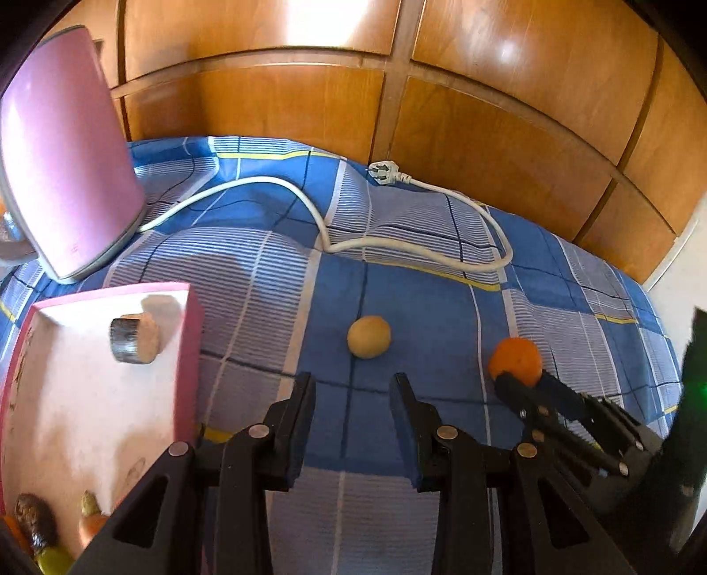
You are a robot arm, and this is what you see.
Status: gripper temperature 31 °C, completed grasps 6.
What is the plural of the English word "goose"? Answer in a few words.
The plural is "geese".

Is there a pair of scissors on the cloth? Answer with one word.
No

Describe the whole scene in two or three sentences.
A black gripper reaches over a surface covered with a blue and grey checked cloth, where a small yellowish round object sits between its jaws and an orange one lies to the right. A pink-walled box holding a few items is on the left, with a pink container behind it. Curved, glossy wooden panels run along the back.

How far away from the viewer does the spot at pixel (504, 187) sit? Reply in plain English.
I'd estimate 31.2 cm.

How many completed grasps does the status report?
6 completed grasps

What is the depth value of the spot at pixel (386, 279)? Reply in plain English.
The camera is 19.7 cm from the spot at pixel (386, 279).

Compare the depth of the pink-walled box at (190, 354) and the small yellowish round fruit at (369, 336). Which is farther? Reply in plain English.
The small yellowish round fruit is the more distant one.

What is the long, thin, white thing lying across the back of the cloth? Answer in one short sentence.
It is a power cord with a plug on its end.

